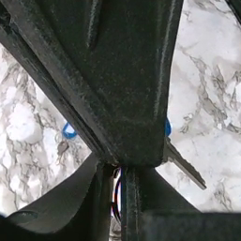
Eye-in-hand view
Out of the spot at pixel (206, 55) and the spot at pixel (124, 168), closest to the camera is the spot at pixel (124, 168).
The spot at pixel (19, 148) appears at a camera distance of 50 cm.
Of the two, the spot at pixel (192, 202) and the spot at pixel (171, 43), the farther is the spot at pixel (192, 202).
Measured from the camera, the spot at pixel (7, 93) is 56 cm away.
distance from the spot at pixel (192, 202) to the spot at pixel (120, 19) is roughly 32 cm
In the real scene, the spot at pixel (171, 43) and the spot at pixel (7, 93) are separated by 50 cm, point to point.
